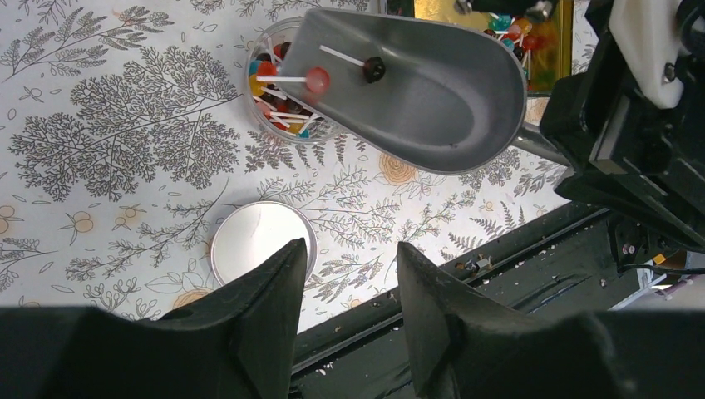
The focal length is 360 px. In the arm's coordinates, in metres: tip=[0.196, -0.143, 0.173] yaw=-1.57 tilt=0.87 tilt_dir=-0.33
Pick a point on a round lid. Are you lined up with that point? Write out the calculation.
Round lid: at (265, 224)
Spot straight below the gripper: (281, 213)
Gap right in the picture ~ -0.014 m
Gap up in the picture ~ -0.009 m
Picture right, in the arm's axes = (cos(yaw), sin(yaw)) = (cos(-1.57), sin(-1.57)) = (0.001, -1.000)
Picture up, in the arm's axes = (-sin(yaw), cos(yaw)) = (1.000, 0.001)
Move = gap right * picture right + gap up * picture up = -0.014 * (0.001, -1.000) + (-0.009) * (1.000, 0.001) = (-0.009, 0.014) m
Goal = tip + move = (0.196, -0.143) + (-0.009, 0.014) = (0.187, -0.129) m
Length of the move = sqrt((-0.009)**2 + 0.014**2) = 0.017 m
Lined up (within 0.02 m)? 0.017 < 0.02, so yes
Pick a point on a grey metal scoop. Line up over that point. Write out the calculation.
Grey metal scoop: at (439, 114)
Spot straight below the gripper: (281, 213)
Gap right in the picture ~ 0.080 m
Gap up in the picture ~ 0.070 m
Picture right, in the arm's axes = (cos(yaw), sin(yaw)) = (cos(-1.57), sin(-1.57)) = (0.001, -1.000)
Picture up, in the arm's axes = (-sin(yaw), cos(yaw)) = (1.000, 0.001)
Move = gap right * picture right + gap up * picture up = 0.080 * (0.001, -1.000) + 0.070 * (1.000, 0.001) = (0.070, -0.080) m
Goal = tip + move = (0.196, -0.143) + (0.070, -0.080) = (0.266, -0.223) m
Length of the move = sqrt(0.070**2 + (-0.080)**2) = 0.106 m
Lined up already (within 0.02 m)? 0.106 >= 0.02, so no
